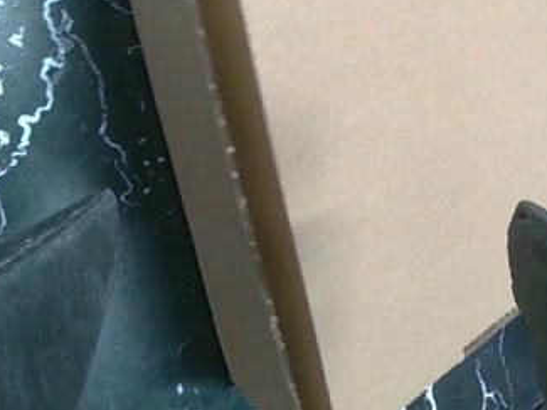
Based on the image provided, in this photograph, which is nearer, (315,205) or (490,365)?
(315,205)

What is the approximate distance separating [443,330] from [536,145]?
0.266 feet

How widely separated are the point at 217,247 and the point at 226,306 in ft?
0.07

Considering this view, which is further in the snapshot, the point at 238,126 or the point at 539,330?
the point at 238,126

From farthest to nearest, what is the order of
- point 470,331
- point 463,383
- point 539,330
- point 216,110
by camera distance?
point 463,383 > point 470,331 > point 216,110 > point 539,330

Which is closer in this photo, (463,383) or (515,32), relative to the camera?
(515,32)

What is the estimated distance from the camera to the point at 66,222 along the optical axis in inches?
5.12

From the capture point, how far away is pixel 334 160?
7.39 inches

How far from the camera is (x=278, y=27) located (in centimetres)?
17.0

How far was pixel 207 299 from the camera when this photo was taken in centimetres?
24.4

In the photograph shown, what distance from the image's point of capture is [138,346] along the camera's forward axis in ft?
0.76

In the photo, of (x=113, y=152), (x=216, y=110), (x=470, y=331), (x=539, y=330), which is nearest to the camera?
(x=539, y=330)

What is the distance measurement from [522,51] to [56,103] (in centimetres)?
16.4

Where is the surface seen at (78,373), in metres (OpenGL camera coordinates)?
(-0.037, -0.032, -0.133)

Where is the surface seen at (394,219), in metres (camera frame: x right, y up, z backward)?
(0.038, -0.004, -0.205)

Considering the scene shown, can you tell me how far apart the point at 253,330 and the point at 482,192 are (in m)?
0.09

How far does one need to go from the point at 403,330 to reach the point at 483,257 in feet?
0.15

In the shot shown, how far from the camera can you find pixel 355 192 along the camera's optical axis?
0.19 m

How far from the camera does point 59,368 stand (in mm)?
124

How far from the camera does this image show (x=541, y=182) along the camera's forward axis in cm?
25.4

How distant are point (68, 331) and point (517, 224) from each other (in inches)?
3.67

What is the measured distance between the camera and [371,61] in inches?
7.50

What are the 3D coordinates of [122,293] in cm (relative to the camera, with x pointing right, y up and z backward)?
(-4.9, -2.8, -22.4)
